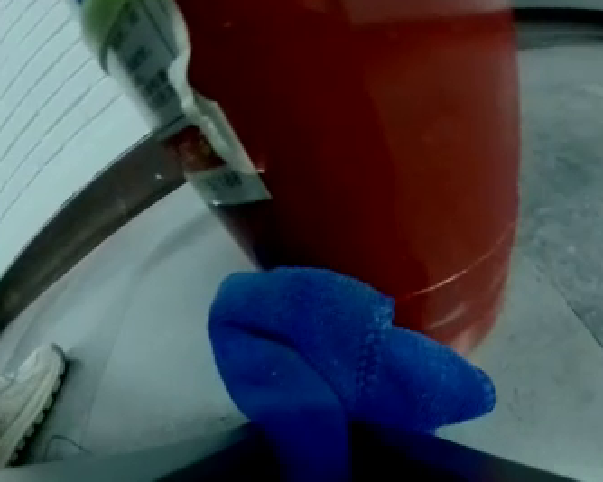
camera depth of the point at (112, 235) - 81.6 cm
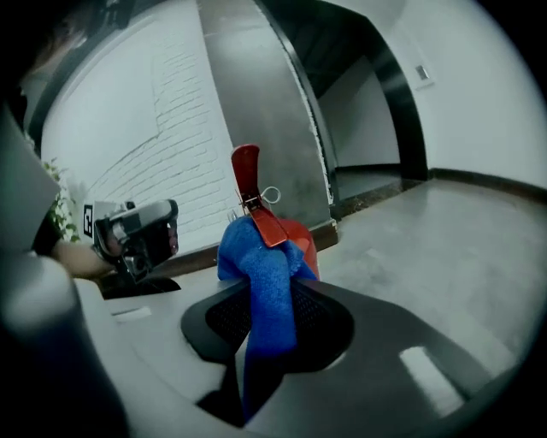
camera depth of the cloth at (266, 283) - 8.5 cm
